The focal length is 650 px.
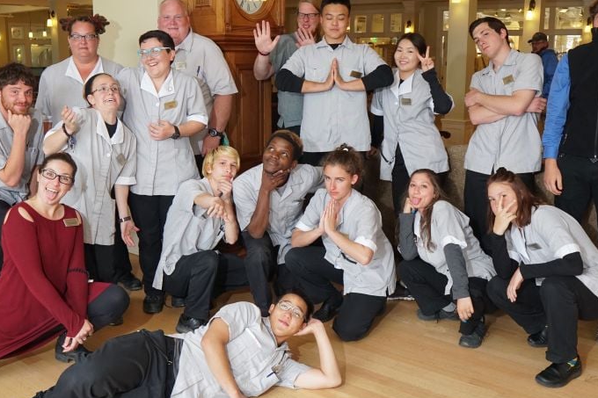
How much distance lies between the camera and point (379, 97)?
368 centimetres

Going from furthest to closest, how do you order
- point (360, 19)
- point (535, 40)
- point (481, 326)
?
point (360, 19)
point (535, 40)
point (481, 326)

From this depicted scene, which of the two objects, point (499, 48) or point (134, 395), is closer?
point (134, 395)

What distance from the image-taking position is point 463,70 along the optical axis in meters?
8.55

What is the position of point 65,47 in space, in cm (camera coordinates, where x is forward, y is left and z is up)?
(1325, 479, 312)

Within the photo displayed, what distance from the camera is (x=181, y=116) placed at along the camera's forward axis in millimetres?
3470

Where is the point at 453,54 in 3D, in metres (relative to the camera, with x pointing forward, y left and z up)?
(8.53, -2.02, 1.89)

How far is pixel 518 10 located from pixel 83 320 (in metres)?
15.3

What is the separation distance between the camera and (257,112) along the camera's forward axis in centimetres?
432

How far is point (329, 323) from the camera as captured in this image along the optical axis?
3.35m

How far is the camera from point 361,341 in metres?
3.15

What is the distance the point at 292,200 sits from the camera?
3422mm

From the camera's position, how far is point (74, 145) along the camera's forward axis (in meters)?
3.24

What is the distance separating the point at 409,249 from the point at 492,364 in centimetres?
67

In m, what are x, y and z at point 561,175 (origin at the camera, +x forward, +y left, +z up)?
(3.19, -1.28, 0.12)

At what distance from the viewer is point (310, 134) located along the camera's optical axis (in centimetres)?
366

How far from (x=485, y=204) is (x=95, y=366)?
2.14 meters

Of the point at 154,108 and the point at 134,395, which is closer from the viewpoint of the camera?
the point at 134,395

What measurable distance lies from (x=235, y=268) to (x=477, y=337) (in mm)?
1270

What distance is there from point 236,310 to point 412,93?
1.65 m

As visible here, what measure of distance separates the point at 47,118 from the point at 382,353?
2.25 metres

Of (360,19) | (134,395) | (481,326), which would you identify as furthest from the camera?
(360,19)

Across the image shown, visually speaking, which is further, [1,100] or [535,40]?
[535,40]
